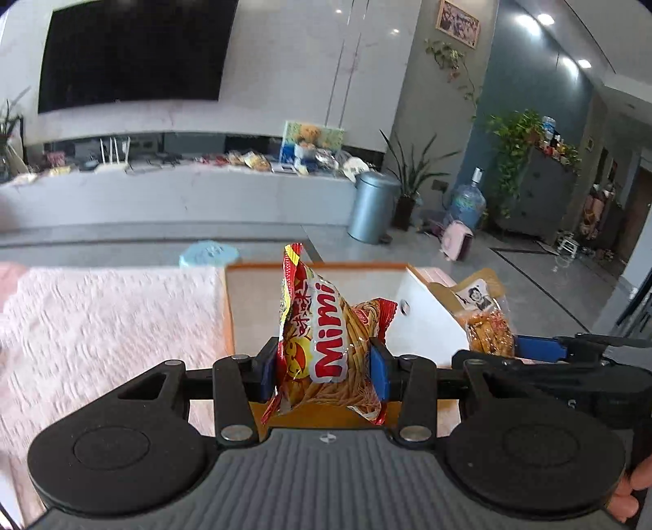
Input: Is the width of the grey bin near (379,190) over 600 millimetres?
Options: Yes | No
Output: No
Input: Which way, left or right, should the light blue stool near (202,252) be dragged across the image to reach the grey bin near (379,190)?
Options: left | right
Output: right
Input: The light blue stool near (202,252) is fixed. To meet it, should the grey bin near (379,190) go farther from the camera or closer to the camera? Reply with one of those two words.
Options: farther | closer
Output: closer
